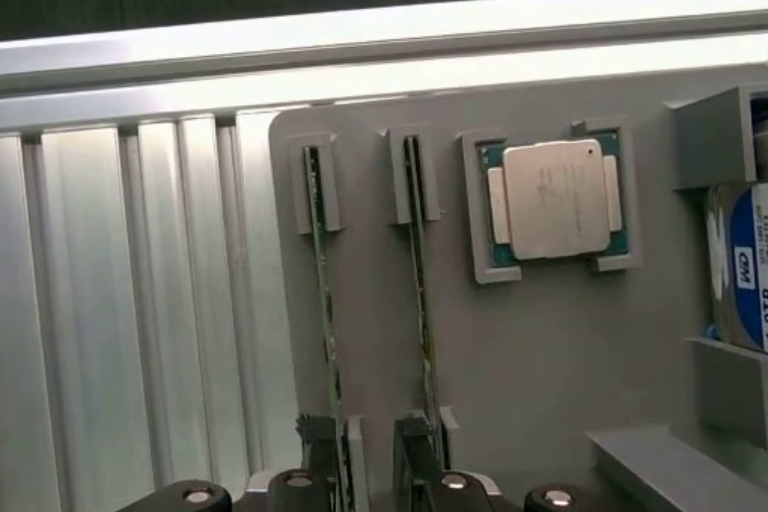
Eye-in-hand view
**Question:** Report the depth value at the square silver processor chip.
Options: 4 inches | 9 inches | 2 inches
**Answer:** 9 inches

